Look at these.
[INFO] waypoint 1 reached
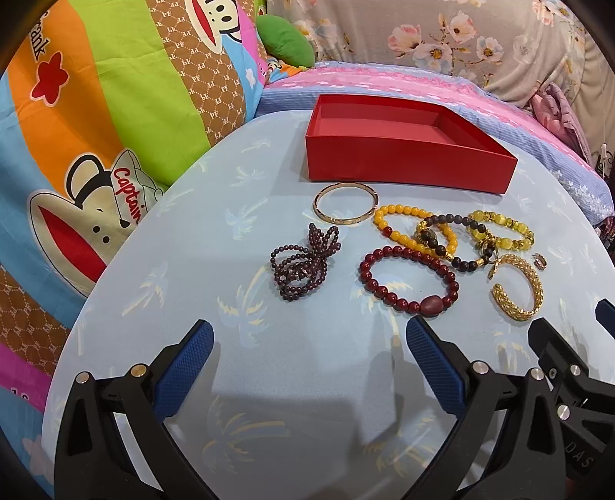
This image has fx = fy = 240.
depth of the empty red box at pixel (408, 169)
approx. 0.209 metres
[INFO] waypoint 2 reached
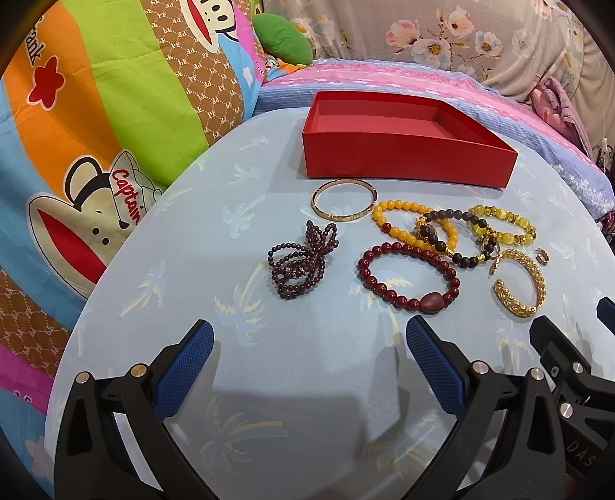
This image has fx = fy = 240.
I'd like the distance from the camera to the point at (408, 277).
approx. 0.147 metres
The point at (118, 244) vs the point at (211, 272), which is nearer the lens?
the point at (211, 272)
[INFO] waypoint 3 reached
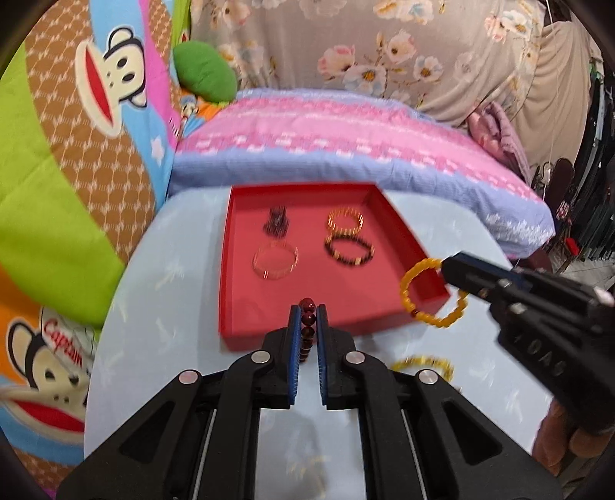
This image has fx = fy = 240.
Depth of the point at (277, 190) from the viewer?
approx. 0.361 metres
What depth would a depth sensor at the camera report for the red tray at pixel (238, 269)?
approx. 0.292 metres
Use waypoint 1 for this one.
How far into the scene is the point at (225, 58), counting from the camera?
approx. 0.324 metres
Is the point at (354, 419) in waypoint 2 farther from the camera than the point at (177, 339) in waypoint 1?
no
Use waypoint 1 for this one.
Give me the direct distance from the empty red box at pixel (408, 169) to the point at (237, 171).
approx. 0.192 metres
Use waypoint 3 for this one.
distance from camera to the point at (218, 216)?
approx. 0.365 metres
